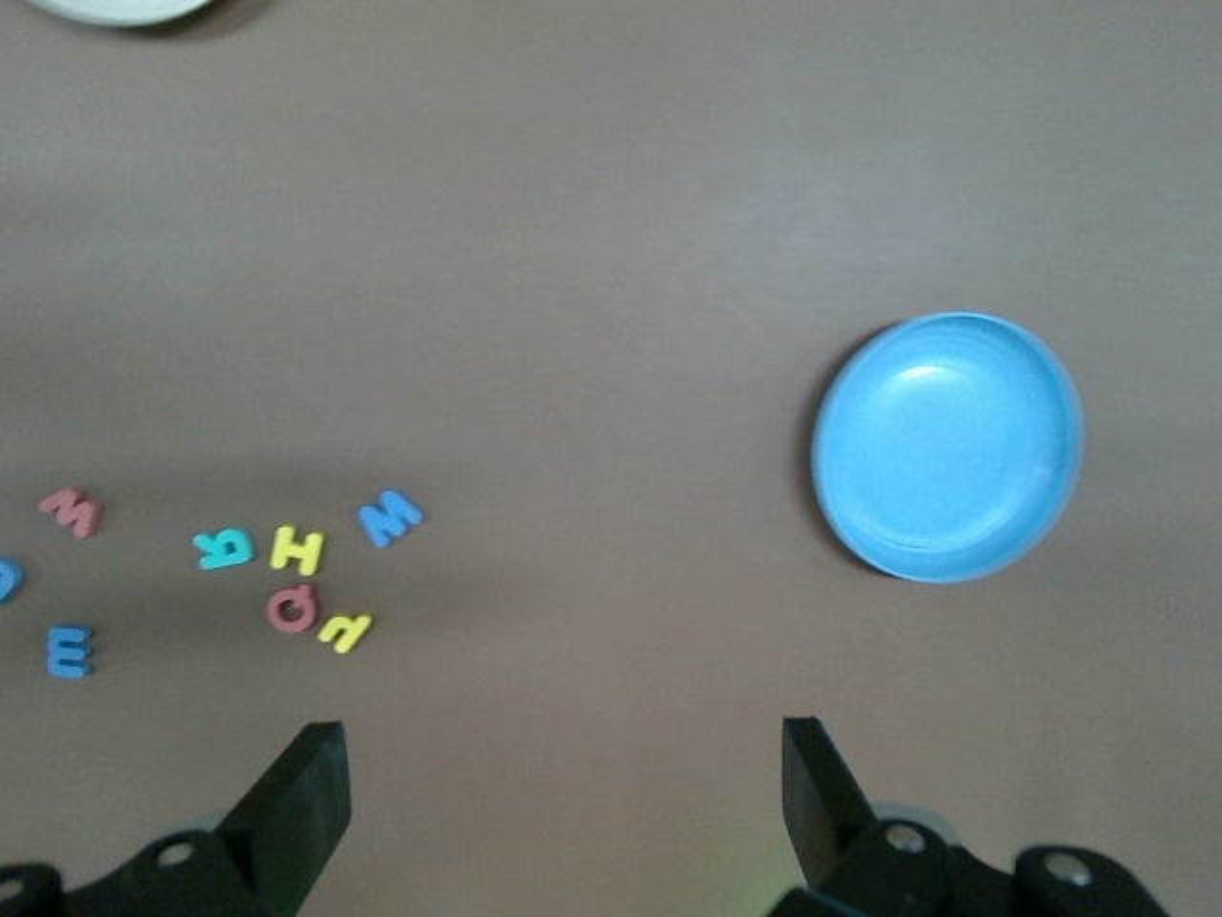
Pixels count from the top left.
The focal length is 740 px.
(1) Range to the blue plate at pixel (948,430)?
Solution: Approximately 54.7cm.
(2) Does the blue plate at pixel (948,430) measure wider than 40cm across? Write 1 for yes and 0 for no.
Solution: 0
